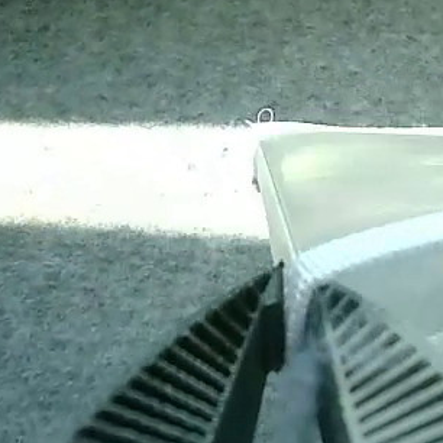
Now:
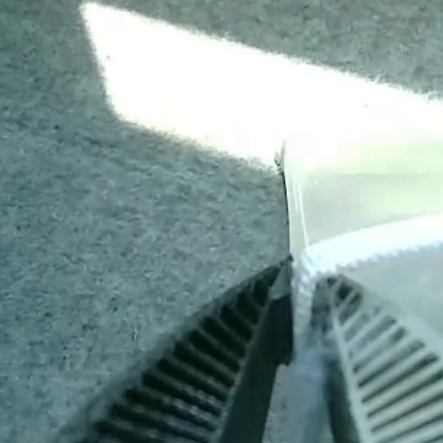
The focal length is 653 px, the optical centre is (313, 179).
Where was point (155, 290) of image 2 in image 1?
[38, 387]
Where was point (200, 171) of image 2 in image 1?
[67, 254]
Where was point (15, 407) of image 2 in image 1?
out of view
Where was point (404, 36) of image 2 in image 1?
[251, 79]
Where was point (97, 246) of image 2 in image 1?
out of view
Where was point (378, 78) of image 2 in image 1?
[233, 123]
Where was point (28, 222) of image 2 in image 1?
out of view
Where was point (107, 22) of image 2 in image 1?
out of view
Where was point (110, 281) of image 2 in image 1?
out of view
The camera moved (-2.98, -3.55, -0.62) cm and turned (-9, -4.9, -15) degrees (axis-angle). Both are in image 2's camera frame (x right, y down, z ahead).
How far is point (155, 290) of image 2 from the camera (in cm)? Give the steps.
Same point in image 1: (38, 387)
Lens distortion: small
Without the rotation = (38, 387) rotated by (9, 4.9, 15) degrees = (79, 209)
Disparity in y = 209 − 290 = -81 px
Pixels from centre = 209 − 179 = 30 px
Depth = (focal length × move down − pixels from centre × move ahead) / disparity = (653 × (-3.55) − 30 × (-0.62)) / (-81) = (-2318.15 − (-18.6)) / (-81) = -2299.55 / (-81) = 28.4 cm
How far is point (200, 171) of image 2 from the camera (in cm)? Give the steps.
Same point in image 1: (67, 254)
Lens distortion: small
Without the rotation = (67, 254) rotated by (9, 4.9, 15) degrees = (131, 94)
Disparity in y = 94 − 171 = -77 px
Pixels from centre = 94 − 179 = -85 px
Depth = (focal length × move down − pixels from centre × move ahead) / disparity = (653 × (-3.55) − (-85) × (-0.62)) / (-77) = (-2318.15 − 52.7) / (-77) = -2370.85 / (-77) = 30.8 cm
